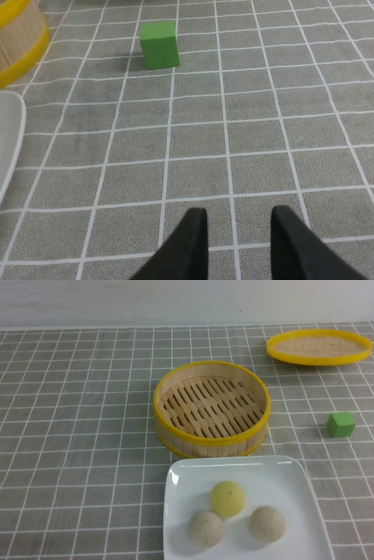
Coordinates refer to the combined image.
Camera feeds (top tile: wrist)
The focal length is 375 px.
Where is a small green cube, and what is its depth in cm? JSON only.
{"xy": [159, 45], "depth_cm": 35.3}
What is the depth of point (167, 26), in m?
0.362
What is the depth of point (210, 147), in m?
0.295
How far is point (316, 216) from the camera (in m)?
0.244
